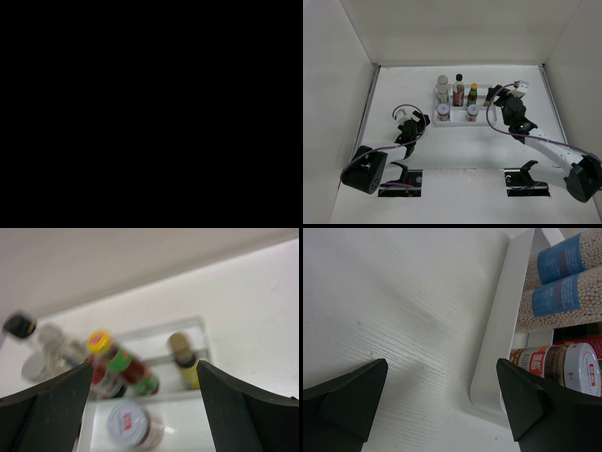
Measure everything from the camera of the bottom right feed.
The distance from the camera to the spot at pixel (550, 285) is 23 cm.
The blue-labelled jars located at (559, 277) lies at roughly 24 cm from the camera.
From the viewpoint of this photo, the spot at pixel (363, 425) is 11 cm away.
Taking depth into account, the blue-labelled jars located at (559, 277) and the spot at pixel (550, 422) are 23 cm apart.
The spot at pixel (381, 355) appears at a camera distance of 15 cm.
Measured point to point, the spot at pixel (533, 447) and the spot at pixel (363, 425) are 9 cm apart.
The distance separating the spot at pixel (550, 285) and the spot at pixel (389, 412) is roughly 23 cm.
